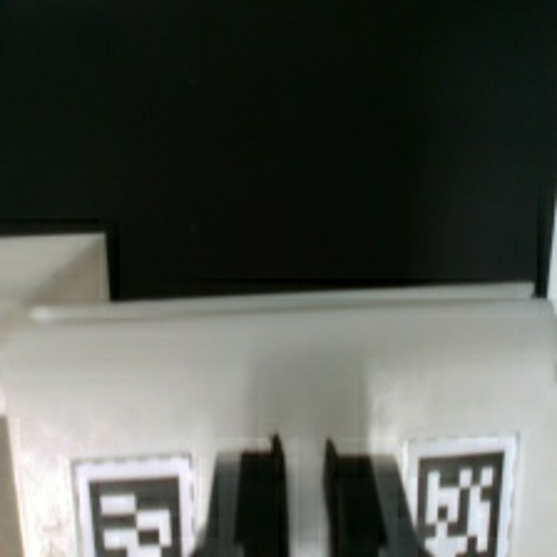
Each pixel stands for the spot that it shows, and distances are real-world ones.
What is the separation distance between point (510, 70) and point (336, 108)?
0.06m

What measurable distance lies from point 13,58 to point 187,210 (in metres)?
0.06

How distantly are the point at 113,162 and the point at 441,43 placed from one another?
114 mm

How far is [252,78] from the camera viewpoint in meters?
0.13

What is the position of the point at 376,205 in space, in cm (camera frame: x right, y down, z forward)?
(3.4, -1.4, 14.0)

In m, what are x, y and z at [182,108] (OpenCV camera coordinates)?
(-0.034, -0.032, 0.133)

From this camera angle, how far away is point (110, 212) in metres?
0.14

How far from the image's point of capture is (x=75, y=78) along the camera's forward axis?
13.0cm

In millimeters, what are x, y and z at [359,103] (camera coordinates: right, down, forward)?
(26, -33, 135)

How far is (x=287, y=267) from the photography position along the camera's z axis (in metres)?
0.14

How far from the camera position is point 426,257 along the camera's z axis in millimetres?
143

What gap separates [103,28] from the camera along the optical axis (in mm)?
128

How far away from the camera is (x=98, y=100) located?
0.431 feet

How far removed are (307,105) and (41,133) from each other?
90 millimetres

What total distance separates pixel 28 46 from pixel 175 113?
0.05 meters

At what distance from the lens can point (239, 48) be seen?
5.16 inches

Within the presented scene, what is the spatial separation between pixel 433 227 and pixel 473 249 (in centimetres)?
1.6

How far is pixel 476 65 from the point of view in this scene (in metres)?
0.14
